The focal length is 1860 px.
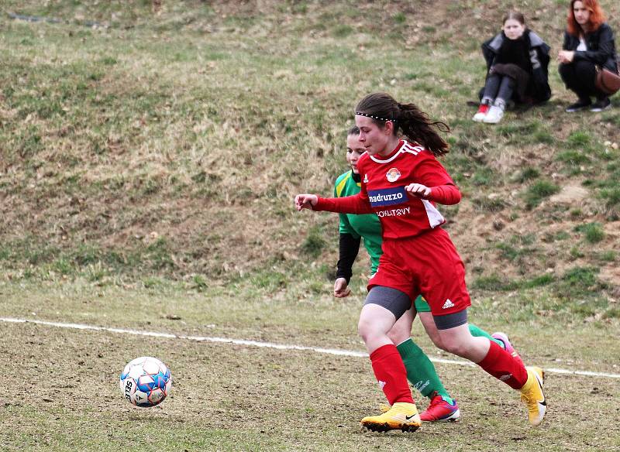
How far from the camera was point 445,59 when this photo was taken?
36.2 metres

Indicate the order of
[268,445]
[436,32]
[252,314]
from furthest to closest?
[436,32] → [252,314] → [268,445]

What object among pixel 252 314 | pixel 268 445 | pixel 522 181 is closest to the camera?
pixel 268 445

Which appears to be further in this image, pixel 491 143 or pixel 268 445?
pixel 491 143

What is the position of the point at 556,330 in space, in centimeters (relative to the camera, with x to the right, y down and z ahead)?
(285, 121, 2145)

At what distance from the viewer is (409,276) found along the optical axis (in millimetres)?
11023

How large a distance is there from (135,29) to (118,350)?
85.7ft

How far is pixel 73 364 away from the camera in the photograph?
15.1 metres

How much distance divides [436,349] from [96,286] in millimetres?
8066

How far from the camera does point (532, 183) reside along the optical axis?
27141 mm

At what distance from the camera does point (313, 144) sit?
3053 centimetres

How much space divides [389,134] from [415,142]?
0.25 metres

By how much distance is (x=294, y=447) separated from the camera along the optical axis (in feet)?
32.8

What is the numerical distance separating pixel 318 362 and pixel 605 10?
71.7 ft

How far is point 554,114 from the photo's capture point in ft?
97.1

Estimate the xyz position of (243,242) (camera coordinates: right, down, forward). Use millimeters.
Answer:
(-982, 247, 27547)

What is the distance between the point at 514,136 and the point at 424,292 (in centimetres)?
1808

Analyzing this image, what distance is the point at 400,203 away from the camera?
35.9 feet

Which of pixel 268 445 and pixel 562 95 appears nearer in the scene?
pixel 268 445

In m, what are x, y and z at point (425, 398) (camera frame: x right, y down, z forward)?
(0.85, 1.28, 13.78)

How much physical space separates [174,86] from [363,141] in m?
23.8

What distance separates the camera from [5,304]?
21.9 metres

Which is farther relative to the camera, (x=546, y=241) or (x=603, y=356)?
(x=546, y=241)
